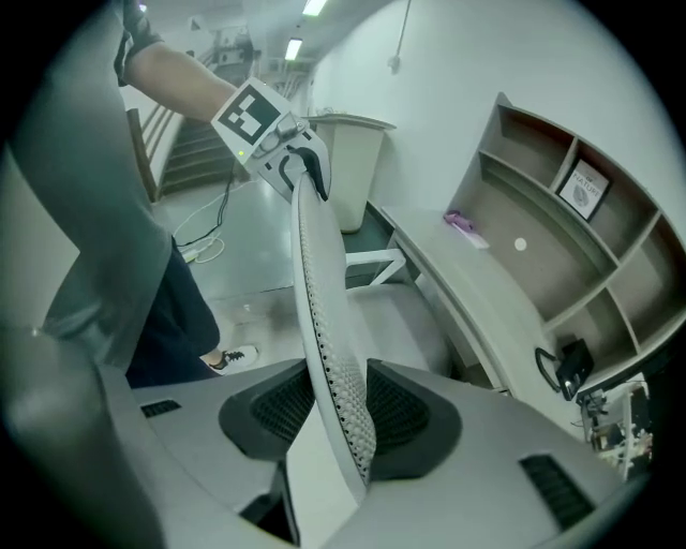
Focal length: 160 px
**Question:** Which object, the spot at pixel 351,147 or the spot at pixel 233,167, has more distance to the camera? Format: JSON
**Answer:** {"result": "spot at pixel 233,167"}

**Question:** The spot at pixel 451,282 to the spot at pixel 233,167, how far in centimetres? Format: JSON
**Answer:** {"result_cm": 263.9}

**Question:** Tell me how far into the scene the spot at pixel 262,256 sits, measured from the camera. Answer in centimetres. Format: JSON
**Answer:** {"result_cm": 92.5}

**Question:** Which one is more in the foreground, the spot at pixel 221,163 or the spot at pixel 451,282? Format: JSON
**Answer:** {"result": "spot at pixel 451,282"}

